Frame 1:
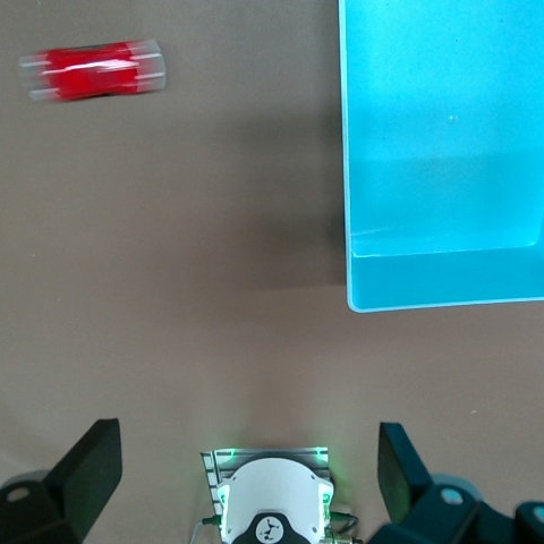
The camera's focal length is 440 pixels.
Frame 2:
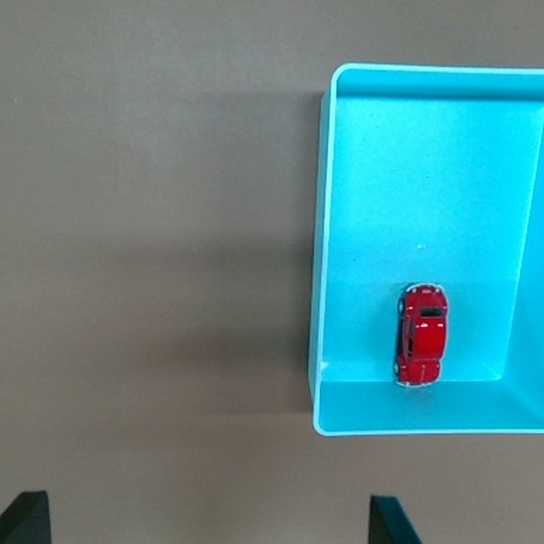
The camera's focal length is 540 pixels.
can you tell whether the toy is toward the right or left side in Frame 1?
left

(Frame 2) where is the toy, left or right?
right

